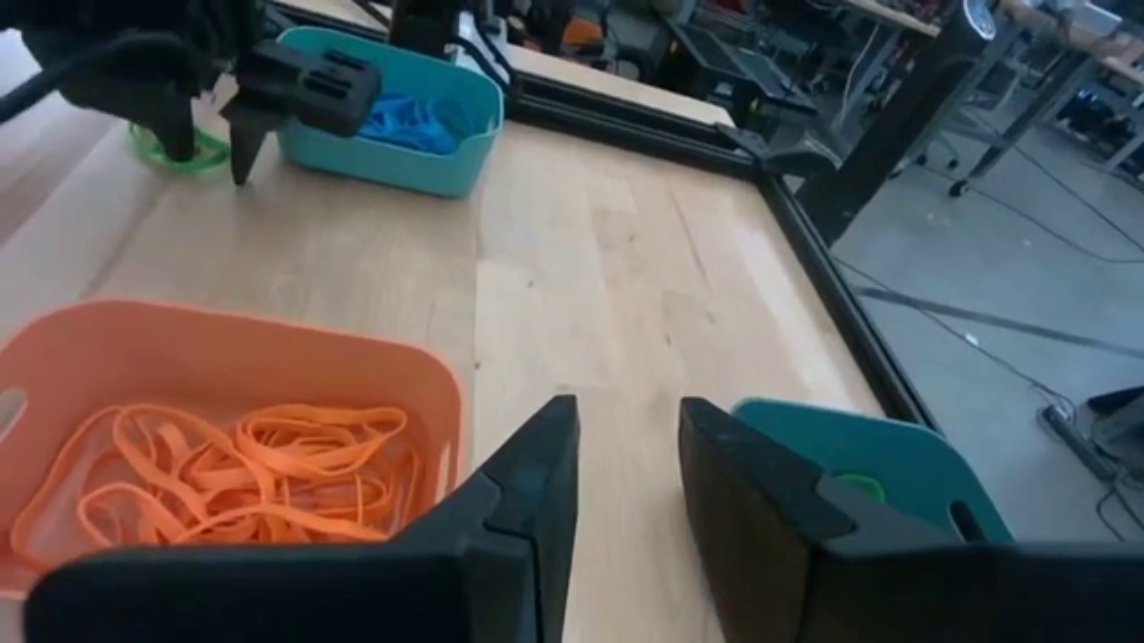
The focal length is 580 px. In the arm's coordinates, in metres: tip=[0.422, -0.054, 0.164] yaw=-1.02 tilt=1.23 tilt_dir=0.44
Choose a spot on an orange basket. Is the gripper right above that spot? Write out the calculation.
Orange basket: at (217, 467)
Spot straight below the gripper: below the image
Error right in the image ~ -0.112 m
Error up in the image ~ 0.061 m
Image right, in the arm's axes = (cos(yaw), sin(yaw)) = (cos(-1.02), sin(-1.02)) = (0.523, -0.852)
Image up, in the arm's axes = (-sin(yaw), cos(yaw)) = (0.852, 0.523)
Move = error right * image right + error up * image up = -0.112 * (0.523, -0.852) + 0.061 * (0.852, 0.523) = (-0.007, 0.127) m
New position = tip + move = (0.422, -0.054) + (-0.007, 0.127) = (0.415, 0.073) m
Length of the move = sqrt((-0.007)**2 + 0.127**2) = 0.127 m
Lined up (within 0.02 m)? 0.127 >= 0.02, so no
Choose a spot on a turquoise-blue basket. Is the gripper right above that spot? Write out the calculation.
Turquoise-blue basket: at (397, 133)
Spot straight below the gripper: below the image
Error right in the image ~ -0.108 m
Error up in the image ~ 0.327 m
Image right, in the arm's axes = (cos(yaw), sin(yaw)) = (cos(-1.02), sin(-1.02)) = (0.523, -0.852)
Image up, in the arm's axes = (-sin(yaw), cos(yaw)) = (0.852, 0.523)
Move = error right * image right + error up * image up = -0.108 * (0.523, -0.852) + 0.327 * (0.852, 0.523) = (0.222, 0.263) m
New position = tip + move = (0.422, -0.054) + (0.222, 0.263) = (0.644, 0.209) m
Length of the move = sqrt(0.222**2 + 0.263**2) = 0.344 m
Lined up (within 0.02 m)? 0.344 >= 0.02, so no
